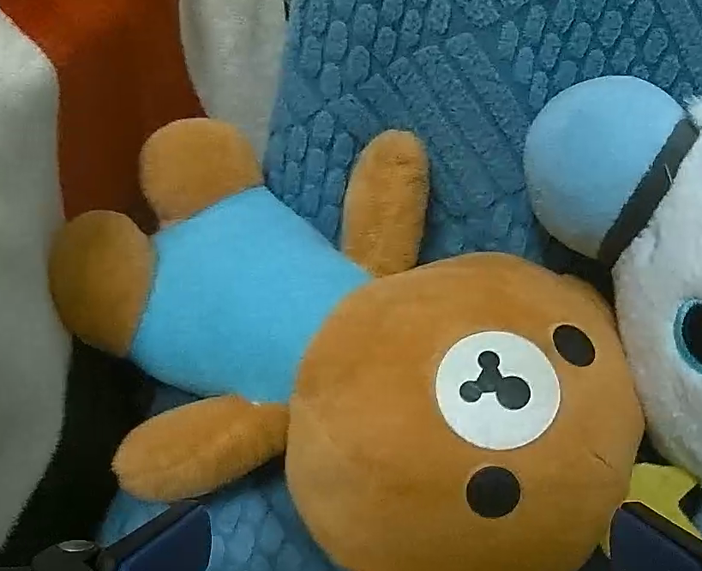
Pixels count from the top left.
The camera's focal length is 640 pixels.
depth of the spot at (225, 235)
0.222 m
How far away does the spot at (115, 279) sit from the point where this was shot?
0.212 m
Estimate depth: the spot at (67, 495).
0.193 m
